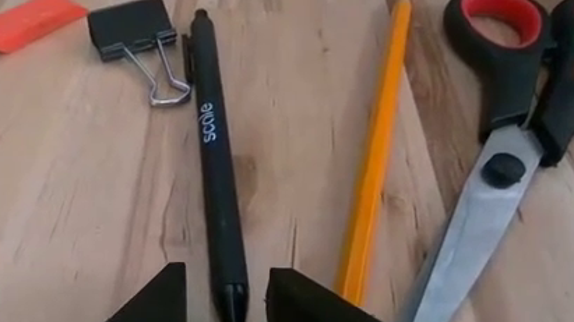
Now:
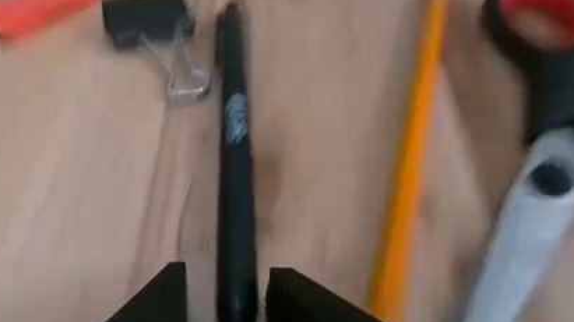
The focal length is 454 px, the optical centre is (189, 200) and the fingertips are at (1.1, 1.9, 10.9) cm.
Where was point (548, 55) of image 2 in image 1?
[501, 57]
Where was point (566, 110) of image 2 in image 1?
[515, 108]
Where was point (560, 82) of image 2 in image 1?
[511, 83]
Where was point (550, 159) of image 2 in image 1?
[499, 155]
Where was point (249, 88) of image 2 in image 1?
[227, 95]
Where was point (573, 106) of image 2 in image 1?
[522, 104]
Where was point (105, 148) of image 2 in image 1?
[93, 154]
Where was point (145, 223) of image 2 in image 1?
[131, 222]
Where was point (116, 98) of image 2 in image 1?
[103, 107]
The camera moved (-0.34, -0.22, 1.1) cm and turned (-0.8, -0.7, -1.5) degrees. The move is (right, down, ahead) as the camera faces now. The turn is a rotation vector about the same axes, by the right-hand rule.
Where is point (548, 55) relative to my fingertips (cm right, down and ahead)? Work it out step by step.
Match in image 1: (501, 57)
Lens distortion: small
Corrected for the turn = (501, 57) rotated by (0.8, 0.7, 1.5) degrees = (514, 57)
Shift in x = 514 - 548 = -34 px
Pixels from centre = 514 - 189 = 325 px
Depth = (focal length × move right - pixels from centre × move ahead) / shift = (454 × (-0.34) - 325 × 1.1) / (-34) = (-154.36 - 357.5) / (-34) = -511.86 / (-34) = 15.1 cm
Right of the camera ≈ 12.1 cm
Down from the camera ≈ -4.9 cm
From the fingertips = (right, down, depth) - fingertips = (12.1, -4.9, 15.1) - (1.1, 1.9, 10.9) = (11.0, -6.8, 4.2) cm
Is that point where the fingertips would close? no
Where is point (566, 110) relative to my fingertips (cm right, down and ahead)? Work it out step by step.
Match in image 1: (515, 108)
Lens distortion: small
Corrected for the turn = (515, 108) rotated by (0.8, 0.7, 1.5) degrees = (527, 109)
Shift in x = 527 - 566 = -39 px
Pixels from centre = 527 - 189 = 338 px
Depth = (focal length × move right - pixels from centre × move ahead) / shift = (454 × (-0.34) - 338 × 1.1) / (-39) = (-154.36 - 371.8) / (-39) = -526.16 / (-39) = 13.5 cm
Right of the camera ≈ 11.4 cm
Down from the camera ≈ -2.7 cm
From the fingertips = (right, down, depth) - fingertips = (11.4, -2.7, 13.5) - (1.1, 1.9, 10.9) = (10.3, -4.6, 2.6) cm
Is that point where the fingertips would close? no
